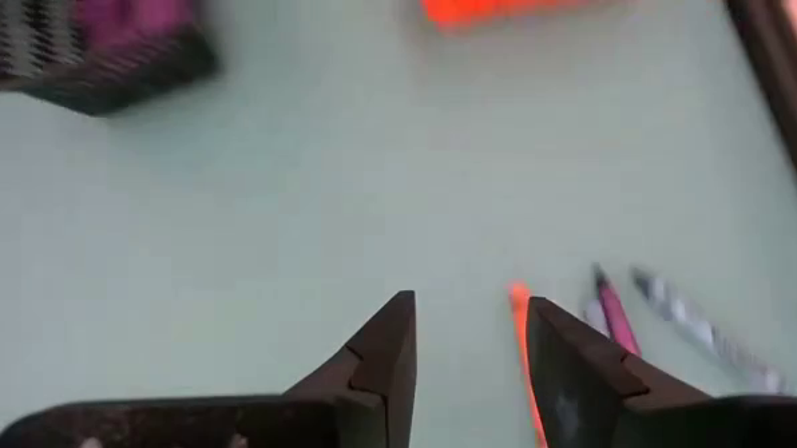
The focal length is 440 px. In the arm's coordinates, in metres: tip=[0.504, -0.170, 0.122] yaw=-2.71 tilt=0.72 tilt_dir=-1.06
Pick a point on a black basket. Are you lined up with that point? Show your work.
Black basket: pixel (94, 80)
Spot straight below the gripper: (471, 360)
Gap right in the image ≈ -0.206 m
Gap up in the image ≈ 0.149 m
Image right, in the arm's axes = (cos(yaw), sin(yaw)) = (cos(-2.71), sin(-2.71)) = (-0.908, -0.418)
Image up, in the arm's axes = (-sin(yaw), cos(yaw)) = (0.418, -0.908)
Move = gap right * image right + gap up * image up = -0.206 * (-0.908, -0.418) + 0.149 * (0.418, -0.908) = (0.249, -0.049) m
New position = tip + move = (0.504, -0.170) + (0.249, -0.049) = (0.753, -0.219) m
Length of the move = sqrt(0.249^2 + (-0.049)^2) = 0.254 m
Lined up (within 0.02 m)? 0.254 >= 0.02, so no
